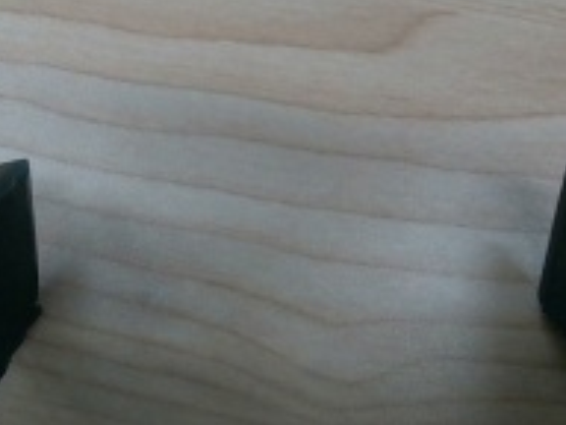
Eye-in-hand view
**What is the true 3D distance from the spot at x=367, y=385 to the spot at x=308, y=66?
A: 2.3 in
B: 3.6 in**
A

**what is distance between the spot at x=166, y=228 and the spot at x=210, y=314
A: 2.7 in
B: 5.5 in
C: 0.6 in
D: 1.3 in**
C

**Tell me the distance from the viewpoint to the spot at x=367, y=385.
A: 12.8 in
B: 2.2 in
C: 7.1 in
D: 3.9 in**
D

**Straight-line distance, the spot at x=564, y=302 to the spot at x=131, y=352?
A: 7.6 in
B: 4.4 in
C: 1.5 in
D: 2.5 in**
D

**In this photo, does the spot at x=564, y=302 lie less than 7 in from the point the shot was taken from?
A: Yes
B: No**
A

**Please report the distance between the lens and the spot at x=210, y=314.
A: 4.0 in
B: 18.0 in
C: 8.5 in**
A

